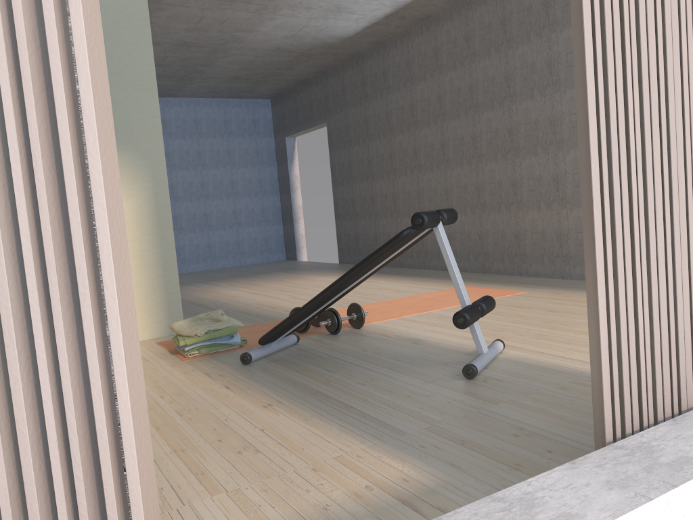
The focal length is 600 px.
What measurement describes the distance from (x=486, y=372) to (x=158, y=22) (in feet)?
16.2

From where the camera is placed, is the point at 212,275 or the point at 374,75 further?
the point at 212,275

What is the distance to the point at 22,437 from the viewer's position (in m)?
0.72

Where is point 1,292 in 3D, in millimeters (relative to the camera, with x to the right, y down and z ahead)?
(-404, 38, 703)

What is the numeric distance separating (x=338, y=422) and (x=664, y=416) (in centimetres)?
118

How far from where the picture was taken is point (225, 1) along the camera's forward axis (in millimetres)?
5466

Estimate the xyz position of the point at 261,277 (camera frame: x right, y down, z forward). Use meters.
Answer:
(-1.11, 0.23, 7.86)

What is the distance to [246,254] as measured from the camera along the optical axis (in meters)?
10.1

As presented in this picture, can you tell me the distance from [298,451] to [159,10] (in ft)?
16.0

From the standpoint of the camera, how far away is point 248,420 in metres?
2.36

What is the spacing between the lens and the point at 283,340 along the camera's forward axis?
3.52m

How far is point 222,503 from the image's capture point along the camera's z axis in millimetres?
1686

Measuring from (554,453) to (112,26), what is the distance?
150 inches

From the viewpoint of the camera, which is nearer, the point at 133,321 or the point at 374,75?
the point at 133,321

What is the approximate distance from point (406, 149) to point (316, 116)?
2.31 meters

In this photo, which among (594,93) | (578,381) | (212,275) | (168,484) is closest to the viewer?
(594,93)

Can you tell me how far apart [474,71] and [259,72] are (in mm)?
3472

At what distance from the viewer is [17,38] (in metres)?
0.70

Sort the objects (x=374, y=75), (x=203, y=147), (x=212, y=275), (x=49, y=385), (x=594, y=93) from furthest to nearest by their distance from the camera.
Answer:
(x=203, y=147)
(x=212, y=275)
(x=374, y=75)
(x=594, y=93)
(x=49, y=385)

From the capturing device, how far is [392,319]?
13.7 ft

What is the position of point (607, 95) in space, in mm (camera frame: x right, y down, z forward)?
(542, -341, 1246)

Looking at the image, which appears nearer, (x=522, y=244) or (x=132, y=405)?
(x=132, y=405)

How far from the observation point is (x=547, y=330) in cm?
342
